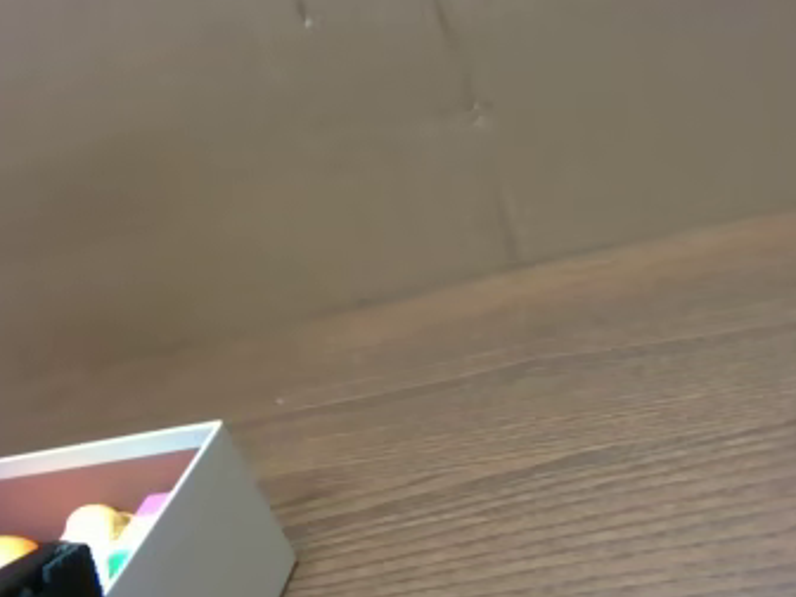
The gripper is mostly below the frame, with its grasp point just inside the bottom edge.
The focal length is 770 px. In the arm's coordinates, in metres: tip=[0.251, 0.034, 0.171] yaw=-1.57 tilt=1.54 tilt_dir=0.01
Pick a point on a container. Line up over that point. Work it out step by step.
Container: pixel (214, 569)
Going straight down, the gripper lands: below the picture
Gap right in the picture: about -0.152 m
Gap up in the picture: about 0.175 m
Picture right, in the arm's axes = (cos(yaw), sin(yaw)) = (cos(-1.57), sin(-1.57)) = (0.001, -1.000)
Picture up, in the arm's axes = (-sin(yaw), cos(yaw)) = (1.000, 0.001)
Move = gap right * picture right + gap up * picture up = -0.152 * (0.001, -1.000) + 0.175 * (1.000, 0.001) = (0.175, 0.152) m
New position = tip + move = (0.251, 0.034) + (0.175, 0.152) = (0.426, 0.186) m
Length of the move = sqrt(0.175^2 + 0.152^2) = 0.232 m
Lined up before the move (within 0.02 m)? 0.232 >= 0.02, so no
